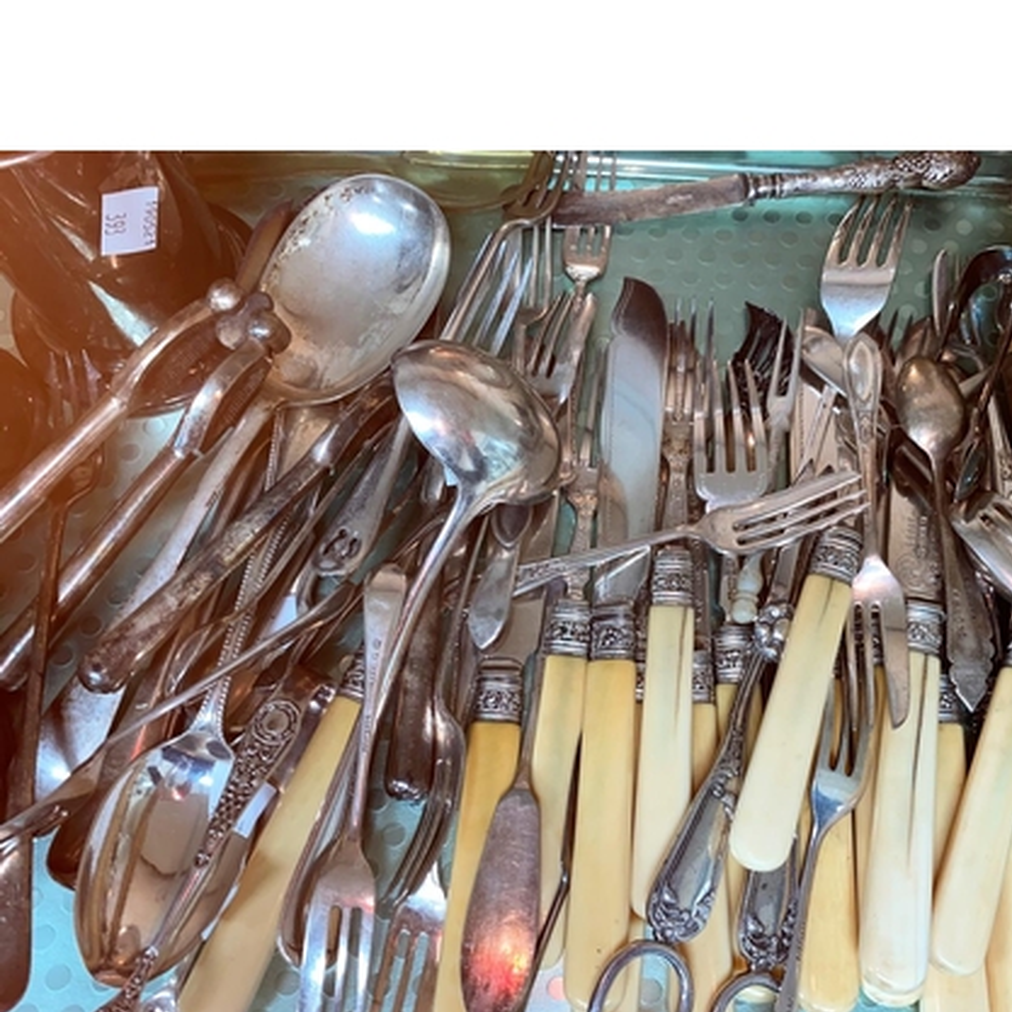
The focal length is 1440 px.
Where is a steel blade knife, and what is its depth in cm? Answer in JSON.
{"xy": [617, 644], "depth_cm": 41.4}
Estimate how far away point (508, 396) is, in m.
0.440
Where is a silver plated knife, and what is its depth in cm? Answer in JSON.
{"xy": [768, 185], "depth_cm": 52.4}
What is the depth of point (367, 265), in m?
0.485
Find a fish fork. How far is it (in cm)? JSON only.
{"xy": [350, 860], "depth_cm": 38.0}
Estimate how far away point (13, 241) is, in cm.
44.5
